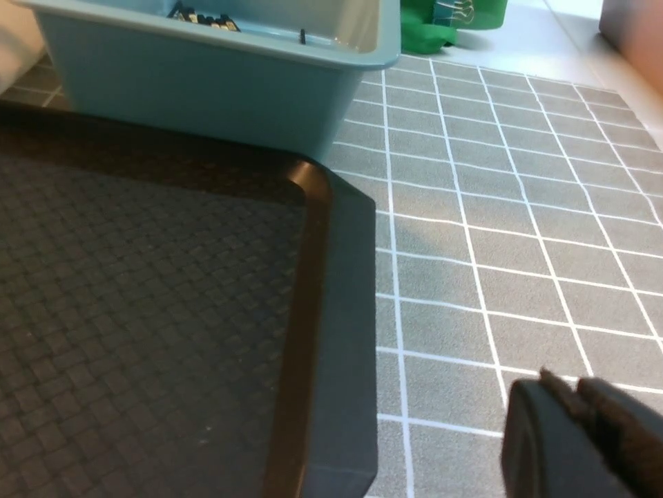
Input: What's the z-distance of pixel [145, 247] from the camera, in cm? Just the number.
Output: 34.8
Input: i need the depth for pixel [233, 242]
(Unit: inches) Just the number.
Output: 14.3
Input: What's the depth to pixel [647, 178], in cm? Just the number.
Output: 53.8
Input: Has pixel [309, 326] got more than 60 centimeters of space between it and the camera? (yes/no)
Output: no
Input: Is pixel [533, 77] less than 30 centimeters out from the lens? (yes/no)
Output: no
